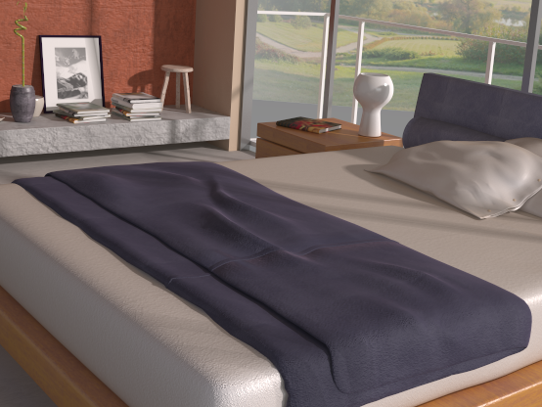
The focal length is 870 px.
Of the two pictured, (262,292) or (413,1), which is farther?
(413,1)

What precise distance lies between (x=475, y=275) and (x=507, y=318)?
0.27 metres

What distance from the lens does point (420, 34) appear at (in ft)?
75.1

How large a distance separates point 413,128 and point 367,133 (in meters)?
0.45

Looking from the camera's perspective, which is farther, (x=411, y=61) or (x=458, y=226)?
(x=411, y=61)

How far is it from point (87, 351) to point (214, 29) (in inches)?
182

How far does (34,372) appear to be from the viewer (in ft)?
8.92

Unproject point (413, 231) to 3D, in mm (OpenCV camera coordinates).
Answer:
(512, 101, 3099)

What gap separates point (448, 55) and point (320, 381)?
21.9 metres

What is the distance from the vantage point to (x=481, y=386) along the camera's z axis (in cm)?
254

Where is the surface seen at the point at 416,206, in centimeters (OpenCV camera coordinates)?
(58, 1, 342)

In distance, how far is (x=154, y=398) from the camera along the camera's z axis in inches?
85.5

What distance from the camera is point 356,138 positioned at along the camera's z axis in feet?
15.4

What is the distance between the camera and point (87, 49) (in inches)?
255

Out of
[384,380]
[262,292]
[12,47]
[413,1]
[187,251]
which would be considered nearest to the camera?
[384,380]

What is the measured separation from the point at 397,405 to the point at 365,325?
0.27 metres

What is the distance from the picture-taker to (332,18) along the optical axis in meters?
5.78

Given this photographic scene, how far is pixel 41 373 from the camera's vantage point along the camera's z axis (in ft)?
8.76

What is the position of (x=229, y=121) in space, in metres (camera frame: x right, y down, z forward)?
(-0.32, -0.63, 6.71)

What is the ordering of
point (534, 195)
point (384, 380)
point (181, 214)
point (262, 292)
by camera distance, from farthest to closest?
point (534, 195), point (181, 214), point (262, 292), point (384, 380)

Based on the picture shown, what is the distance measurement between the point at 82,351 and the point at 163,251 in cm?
39

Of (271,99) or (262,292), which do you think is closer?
(262,292)

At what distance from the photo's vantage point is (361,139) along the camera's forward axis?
15.3 feet
